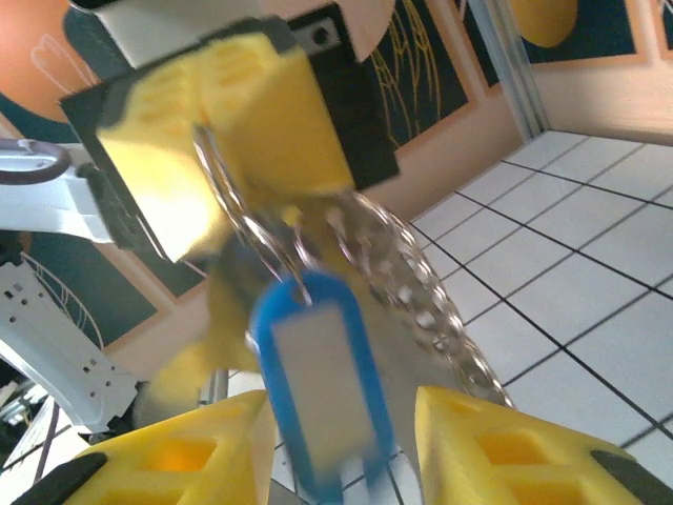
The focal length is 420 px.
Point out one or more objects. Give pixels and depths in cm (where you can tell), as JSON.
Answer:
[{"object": "silvery chain-sided D-shaped keyring", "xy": [420, 284]}, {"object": "floor tiles", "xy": [590, 305], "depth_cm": 41.0}, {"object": "blue-headed silver key", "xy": [321, 384], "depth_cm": 8.5}]

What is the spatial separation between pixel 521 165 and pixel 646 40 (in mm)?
233

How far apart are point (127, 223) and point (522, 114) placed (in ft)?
2.454

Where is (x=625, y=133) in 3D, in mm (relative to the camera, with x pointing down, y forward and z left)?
(-185, 616, -433)

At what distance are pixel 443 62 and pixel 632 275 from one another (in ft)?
1.613

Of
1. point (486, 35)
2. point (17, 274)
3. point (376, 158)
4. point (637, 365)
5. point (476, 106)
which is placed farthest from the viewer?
point (476, 106)

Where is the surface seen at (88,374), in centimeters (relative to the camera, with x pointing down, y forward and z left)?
(12.3, 43.4, 26.1)

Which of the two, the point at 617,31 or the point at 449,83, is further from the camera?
the point at 449,83

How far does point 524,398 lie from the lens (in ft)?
1.223

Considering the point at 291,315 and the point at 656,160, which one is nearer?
the point at 291,315

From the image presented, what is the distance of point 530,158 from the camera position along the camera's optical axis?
0.699 m

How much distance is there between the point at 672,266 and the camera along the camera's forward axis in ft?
1.292

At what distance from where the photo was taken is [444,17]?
0.700 m

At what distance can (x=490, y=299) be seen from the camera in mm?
493

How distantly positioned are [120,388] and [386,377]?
1.513 ft

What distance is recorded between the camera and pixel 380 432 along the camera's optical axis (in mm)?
92

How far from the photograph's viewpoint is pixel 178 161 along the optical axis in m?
0.080

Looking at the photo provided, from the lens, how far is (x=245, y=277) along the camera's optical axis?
0.085 meters
